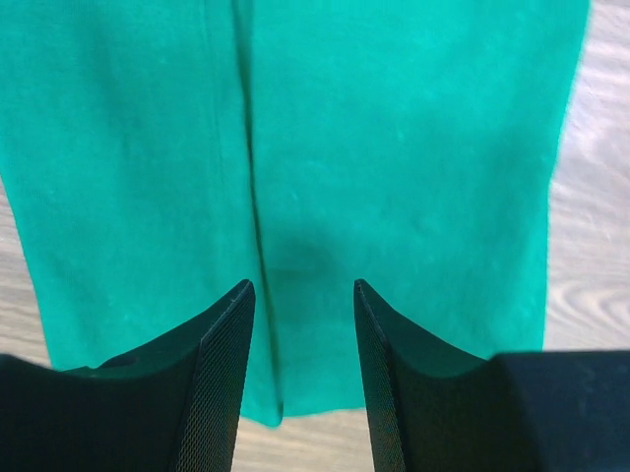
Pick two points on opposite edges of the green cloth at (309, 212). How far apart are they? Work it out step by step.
Real span ≈ 23.4 cm
Endpoints: (14, 212), (546, 212)
Span in the image = 546 - 14 = 532 px
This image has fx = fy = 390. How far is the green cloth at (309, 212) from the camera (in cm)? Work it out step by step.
Distance from the camera = focal length * real span / span in the image = 390 * 23.4 / 532 = 17.2 cm
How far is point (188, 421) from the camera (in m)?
0.08
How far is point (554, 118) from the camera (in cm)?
16.1
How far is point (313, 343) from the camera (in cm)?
18.9
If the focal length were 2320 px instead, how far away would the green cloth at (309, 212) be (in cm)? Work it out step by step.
Distance from the camera = focal length * real span / span in the image = 2320 * 23.4 / 532 = 102.0 cm
